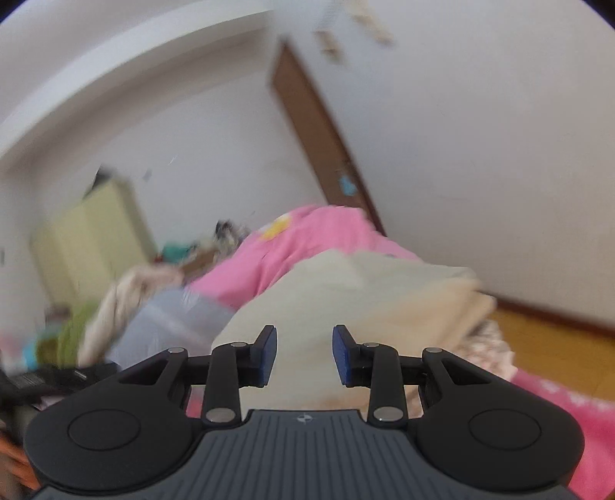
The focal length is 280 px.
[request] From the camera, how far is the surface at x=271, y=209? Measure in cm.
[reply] 255 cm.
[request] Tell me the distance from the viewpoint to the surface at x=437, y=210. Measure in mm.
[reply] 1297 mm.
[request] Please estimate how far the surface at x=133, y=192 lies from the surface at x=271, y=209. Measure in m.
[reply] 1.30 m.
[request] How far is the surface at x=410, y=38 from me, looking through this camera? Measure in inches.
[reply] 33 in.
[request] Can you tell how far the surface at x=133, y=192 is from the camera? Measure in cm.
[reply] 222 cm.
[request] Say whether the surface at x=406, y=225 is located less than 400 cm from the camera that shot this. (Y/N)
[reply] Y.
